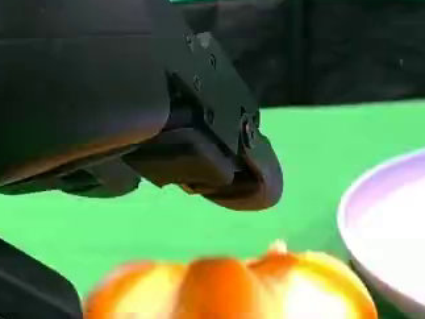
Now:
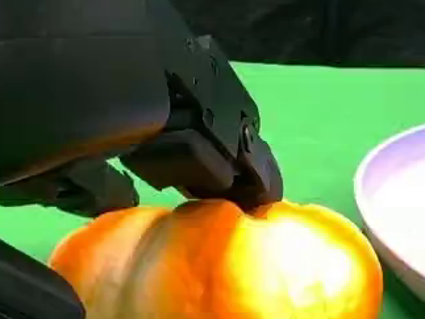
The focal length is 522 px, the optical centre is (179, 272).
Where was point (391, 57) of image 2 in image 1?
[354, 91]
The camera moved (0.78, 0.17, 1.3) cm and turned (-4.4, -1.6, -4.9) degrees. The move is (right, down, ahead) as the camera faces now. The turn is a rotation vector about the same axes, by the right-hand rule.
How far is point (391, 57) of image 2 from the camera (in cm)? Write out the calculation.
In image 1: (354, 91)
Lens distortion: small
With the camera's turn undone = (354, 91) rotated by (4.4, 1.6, 4.9) degrees = (393, 60)
Parallax in y = 60 - 57 = 3 px, too small to triangulate
Depth ≈ 80.3 cm
